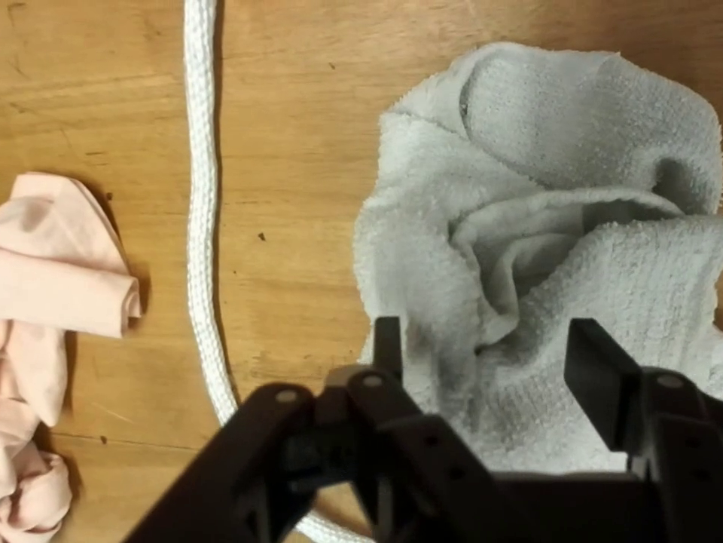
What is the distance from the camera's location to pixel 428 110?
233mm

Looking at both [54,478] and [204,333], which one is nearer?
[204,333]

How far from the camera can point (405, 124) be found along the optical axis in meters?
0.228

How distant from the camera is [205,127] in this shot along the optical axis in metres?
0.279

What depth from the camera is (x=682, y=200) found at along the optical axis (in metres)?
0.212

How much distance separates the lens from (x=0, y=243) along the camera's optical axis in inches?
11.99

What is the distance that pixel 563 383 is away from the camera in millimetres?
179

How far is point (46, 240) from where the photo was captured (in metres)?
0.303

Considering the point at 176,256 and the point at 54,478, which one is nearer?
the point at 176,256

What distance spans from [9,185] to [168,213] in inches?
4.10

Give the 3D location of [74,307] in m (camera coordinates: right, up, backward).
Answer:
(-0.159, -0.020, -0.314)

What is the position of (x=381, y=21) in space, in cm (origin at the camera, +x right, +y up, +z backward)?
(0.9, 11.3, -25.0)

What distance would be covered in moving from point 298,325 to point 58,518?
0.777ft

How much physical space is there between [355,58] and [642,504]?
0.224 m

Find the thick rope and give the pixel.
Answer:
(202, 173)

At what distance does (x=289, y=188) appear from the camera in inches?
11.30

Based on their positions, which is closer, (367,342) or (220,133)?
(367,342)

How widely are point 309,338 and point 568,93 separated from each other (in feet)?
0.598
